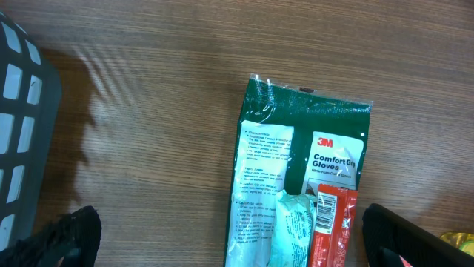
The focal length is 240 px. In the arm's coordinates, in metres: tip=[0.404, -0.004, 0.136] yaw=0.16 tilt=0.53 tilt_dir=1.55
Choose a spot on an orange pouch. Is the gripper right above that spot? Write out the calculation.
Orange pouch: at (326, 251)
Going straight down, the gripper lands at: (221, 177)
Gap right in the image ≈ 0.086 m
Gap up in the image ≈ -0.055 m
Image right, in the arm's axes = (cos(yaw), sin(yaw)) = (cos(0.16), sin(0.16)) = (0.987, 0.159)
Image up, in the arm's axes = (-sin(yaw), cos(yaw)) = (-0.159, 0.987)
Move = gap right × image right + gap up × image up = 0.086 × (0.987, 0.159) + (-0.055) × (-0.159, 0.987) = (0.094, -0.041) m
Target = tip + move = (0.404, -0.004) + (0.094, -0.041) = (0.498, -0.045) m
Length of the move = √(0.094² + (-0.041)²) = 0.103 m
Lined up (within 0.02 m)? 0.103 ≥ 0.02, so no
